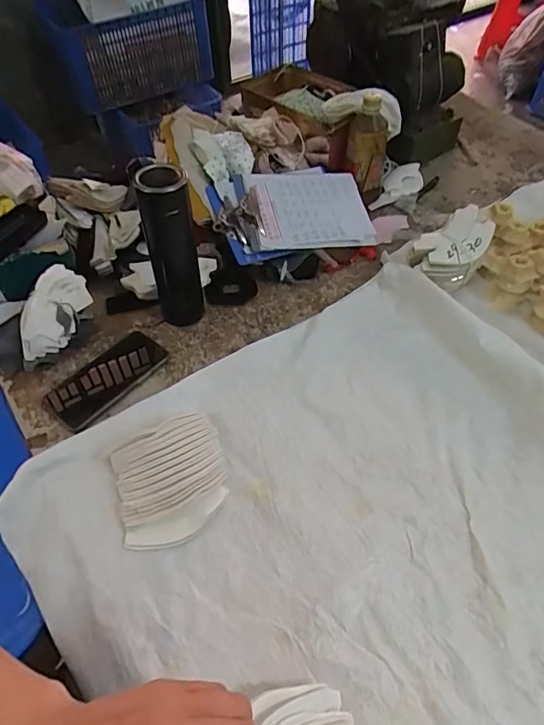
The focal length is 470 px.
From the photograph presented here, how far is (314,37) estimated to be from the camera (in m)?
0.972

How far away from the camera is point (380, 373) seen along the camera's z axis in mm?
635

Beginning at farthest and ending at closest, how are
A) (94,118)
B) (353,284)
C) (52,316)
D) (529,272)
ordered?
(94,118) → (353,284) → (529,272) → (52,316)

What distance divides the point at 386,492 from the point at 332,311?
0.287 meters

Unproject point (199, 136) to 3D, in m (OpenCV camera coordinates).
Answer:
(-0.121, -0.377, 0.783)

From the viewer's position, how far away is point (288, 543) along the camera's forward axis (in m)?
0.512

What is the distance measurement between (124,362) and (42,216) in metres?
0.253

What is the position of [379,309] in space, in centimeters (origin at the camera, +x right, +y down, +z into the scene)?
(16.1, -8.0, 70.4)

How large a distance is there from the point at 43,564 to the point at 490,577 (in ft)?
1.550

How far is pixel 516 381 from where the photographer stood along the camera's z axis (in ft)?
1.992

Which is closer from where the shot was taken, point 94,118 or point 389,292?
point 389,292

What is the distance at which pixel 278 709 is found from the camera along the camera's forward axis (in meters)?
0.399

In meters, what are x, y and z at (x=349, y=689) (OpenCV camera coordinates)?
(0.070, 0.296, 0.430)

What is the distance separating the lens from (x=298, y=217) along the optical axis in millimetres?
791

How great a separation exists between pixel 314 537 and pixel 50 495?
304 mm

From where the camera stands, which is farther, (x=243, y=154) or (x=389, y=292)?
(x=243, y=154)

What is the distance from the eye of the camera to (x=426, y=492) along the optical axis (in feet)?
1.799

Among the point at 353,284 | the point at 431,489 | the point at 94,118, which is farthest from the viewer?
the point at 94,118

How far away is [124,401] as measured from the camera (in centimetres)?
62.7

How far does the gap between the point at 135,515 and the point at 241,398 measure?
0.186 m

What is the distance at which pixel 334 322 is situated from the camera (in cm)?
69.5

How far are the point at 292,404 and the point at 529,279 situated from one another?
0.400 meters
